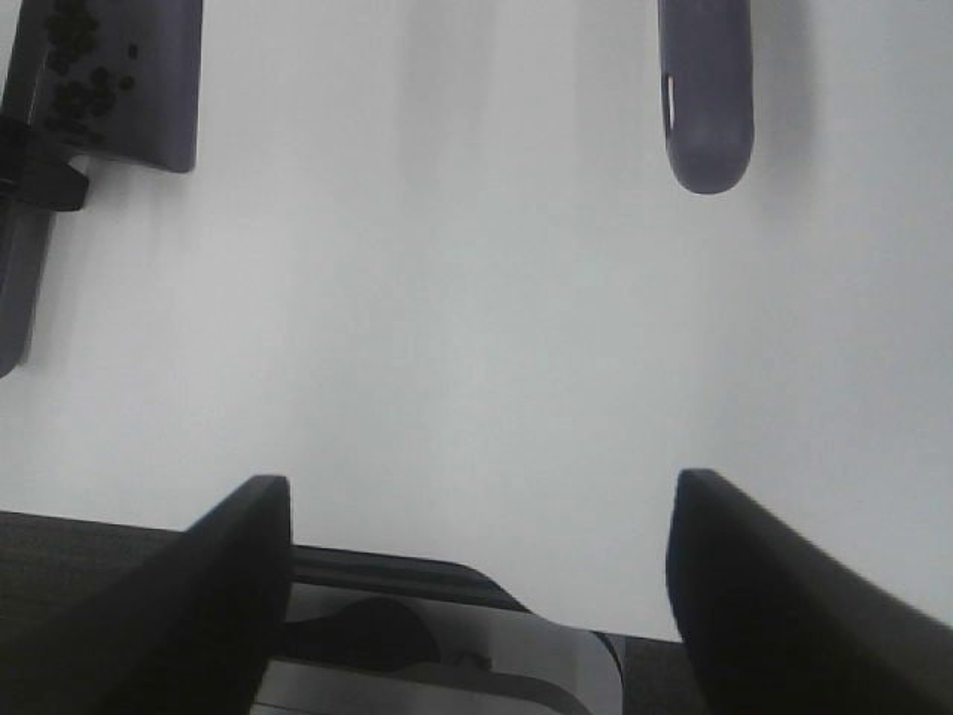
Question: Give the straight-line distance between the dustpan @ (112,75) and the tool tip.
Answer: About 0.433 meters from the dustpan @ (112,75).

